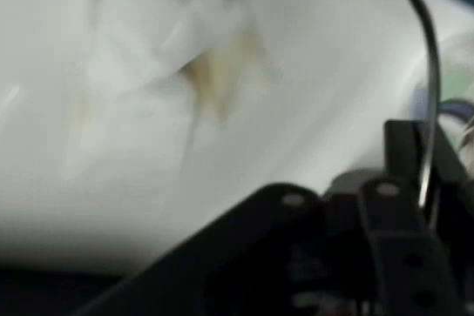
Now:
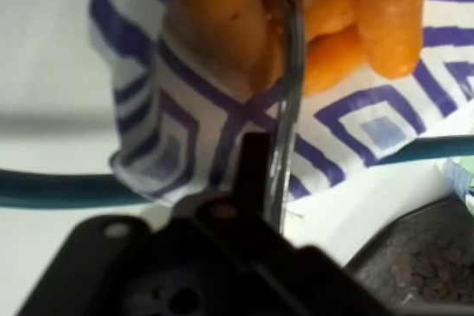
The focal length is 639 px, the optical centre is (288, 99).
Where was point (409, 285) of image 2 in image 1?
hidden
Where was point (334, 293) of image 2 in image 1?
on the gripper
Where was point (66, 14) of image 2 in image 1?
out of view
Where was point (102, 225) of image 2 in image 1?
on the gripper
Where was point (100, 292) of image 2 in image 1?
on the gripper
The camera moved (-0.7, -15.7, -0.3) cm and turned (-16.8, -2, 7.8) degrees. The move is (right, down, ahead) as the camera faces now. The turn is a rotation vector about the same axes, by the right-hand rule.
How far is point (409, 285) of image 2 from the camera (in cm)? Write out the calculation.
Same point in image 1: hidden, so can't triangulate
Depth ~ 35.8 cm
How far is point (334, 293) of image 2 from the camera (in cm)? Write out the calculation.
Same point in image 1: it moves with the camera, so can't triangulate
Depth ~ 9.0 cm
